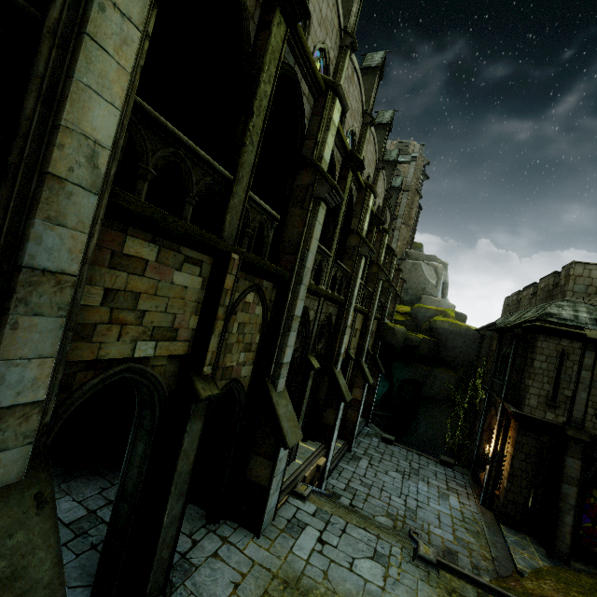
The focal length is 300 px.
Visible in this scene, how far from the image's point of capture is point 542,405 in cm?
1379

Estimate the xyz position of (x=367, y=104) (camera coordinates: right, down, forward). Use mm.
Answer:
(4762, -13510, 20734)

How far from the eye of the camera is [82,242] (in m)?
3.10

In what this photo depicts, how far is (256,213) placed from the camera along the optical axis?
675cm

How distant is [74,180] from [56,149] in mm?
278

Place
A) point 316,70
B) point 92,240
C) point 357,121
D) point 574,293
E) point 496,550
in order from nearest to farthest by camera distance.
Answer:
point 92,240 → point 316,70 → point 496,550 → point 574,293 → point 357,121

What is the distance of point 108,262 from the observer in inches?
152

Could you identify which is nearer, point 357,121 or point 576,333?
point 576,333

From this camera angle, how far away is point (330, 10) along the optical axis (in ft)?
45.8

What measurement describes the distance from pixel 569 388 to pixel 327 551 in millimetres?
13120

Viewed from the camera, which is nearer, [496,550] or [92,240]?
[92,240]

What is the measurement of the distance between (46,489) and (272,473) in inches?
213

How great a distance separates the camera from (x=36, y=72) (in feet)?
8.72

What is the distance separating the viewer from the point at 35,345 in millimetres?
2906

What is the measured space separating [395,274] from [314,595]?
27.3m

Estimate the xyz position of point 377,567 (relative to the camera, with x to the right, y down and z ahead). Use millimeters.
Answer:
(1979, 6758, 7496)

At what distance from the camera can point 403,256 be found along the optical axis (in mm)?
40031

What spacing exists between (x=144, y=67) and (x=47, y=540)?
335 inches

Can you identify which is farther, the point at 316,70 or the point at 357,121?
the point at 357,121

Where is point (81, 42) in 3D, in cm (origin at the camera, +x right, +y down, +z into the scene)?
(-201, -238, 277)

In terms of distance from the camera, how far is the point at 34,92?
8.75ft

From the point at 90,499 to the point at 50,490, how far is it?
231 inches

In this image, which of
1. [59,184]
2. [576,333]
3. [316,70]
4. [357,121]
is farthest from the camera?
[357,121]
